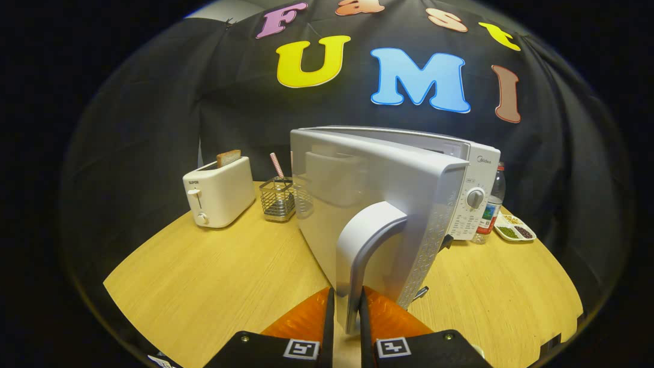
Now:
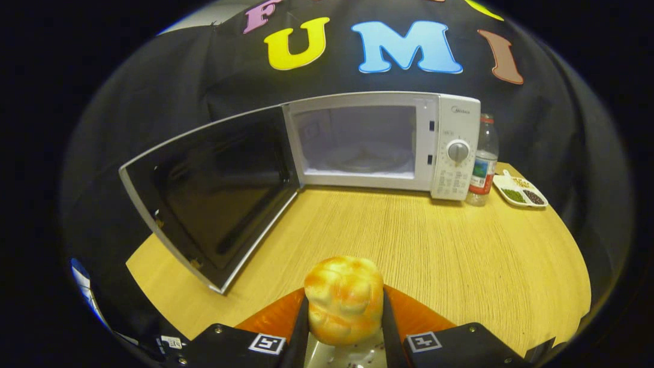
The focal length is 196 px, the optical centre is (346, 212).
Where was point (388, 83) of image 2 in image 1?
[396, 118]
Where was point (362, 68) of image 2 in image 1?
[375, 98]
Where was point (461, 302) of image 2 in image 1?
[486, 323]
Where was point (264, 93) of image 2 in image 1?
[263, 111]
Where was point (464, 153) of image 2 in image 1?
[480, 199]
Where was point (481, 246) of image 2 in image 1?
[490, 279]
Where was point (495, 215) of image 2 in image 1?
[495, 251]
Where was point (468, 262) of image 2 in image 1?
[484, 293]
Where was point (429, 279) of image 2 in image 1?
[458, 312]
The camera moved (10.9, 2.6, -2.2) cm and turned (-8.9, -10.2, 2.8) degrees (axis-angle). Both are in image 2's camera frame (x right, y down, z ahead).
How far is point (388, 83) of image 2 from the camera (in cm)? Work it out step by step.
Match in image 1: (396, 118)
Lens distortion: too large to triangulate
Depth ≈ 50.4 cm
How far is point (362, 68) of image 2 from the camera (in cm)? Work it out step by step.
Match in image 1: (375, 98)
Lens distortion: too large to triangulate
Depth ≈ 48.7 cm
